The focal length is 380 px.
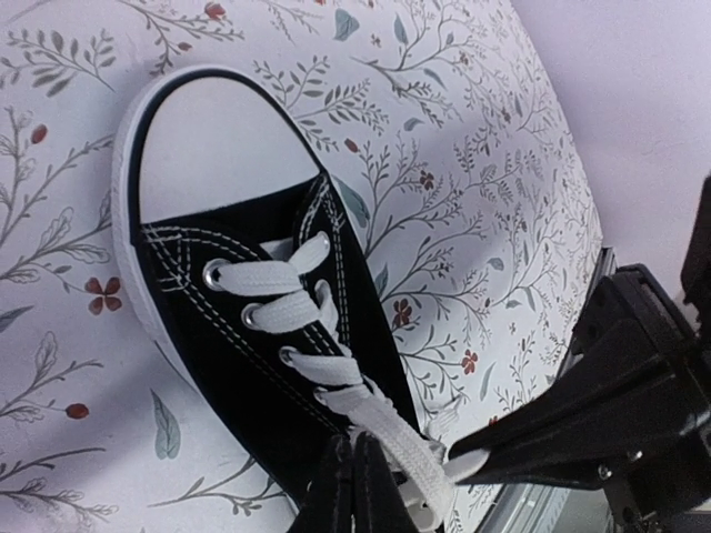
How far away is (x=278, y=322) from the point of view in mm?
109

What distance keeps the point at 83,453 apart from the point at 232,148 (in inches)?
4.57

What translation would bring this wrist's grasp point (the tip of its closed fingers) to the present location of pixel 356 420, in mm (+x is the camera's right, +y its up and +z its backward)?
(1, 8, -5)

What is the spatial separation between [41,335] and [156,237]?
5.8 cm

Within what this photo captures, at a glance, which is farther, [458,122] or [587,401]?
[458,122]

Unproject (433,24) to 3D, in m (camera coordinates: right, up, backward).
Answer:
(0.071, 0.208, -0.284)

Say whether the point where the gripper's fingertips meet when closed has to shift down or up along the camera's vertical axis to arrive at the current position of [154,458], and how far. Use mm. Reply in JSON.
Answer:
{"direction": "down", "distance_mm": 20}

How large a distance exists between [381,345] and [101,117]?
0.147 m

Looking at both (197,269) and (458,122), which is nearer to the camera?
(197,269)

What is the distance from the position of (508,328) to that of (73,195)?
291mm

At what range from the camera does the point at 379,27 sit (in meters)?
0.232

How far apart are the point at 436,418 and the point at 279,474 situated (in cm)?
12.3

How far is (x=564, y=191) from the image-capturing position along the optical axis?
1.427 ft

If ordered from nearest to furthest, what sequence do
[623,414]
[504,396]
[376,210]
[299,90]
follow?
[623,414] < [299,90] < [376,210] < [504,396]

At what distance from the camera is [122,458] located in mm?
105

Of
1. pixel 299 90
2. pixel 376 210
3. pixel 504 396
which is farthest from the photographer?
pixel 504 396

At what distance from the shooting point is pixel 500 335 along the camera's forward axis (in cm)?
27.0

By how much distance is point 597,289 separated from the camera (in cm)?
13.6

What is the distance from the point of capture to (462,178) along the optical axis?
265mm

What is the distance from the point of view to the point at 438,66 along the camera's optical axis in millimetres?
273

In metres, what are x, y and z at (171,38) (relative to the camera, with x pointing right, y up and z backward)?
(-0.081, 0.100, -0.136)

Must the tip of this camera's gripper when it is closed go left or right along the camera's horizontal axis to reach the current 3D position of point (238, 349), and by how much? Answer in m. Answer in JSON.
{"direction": "left", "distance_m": 0.035}

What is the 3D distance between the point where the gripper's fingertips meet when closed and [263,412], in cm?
3.5

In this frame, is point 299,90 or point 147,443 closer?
point 147,443

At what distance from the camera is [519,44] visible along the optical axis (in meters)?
0.437

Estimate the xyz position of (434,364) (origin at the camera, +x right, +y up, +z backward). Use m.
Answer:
(0.049, -0.062, -0.216)
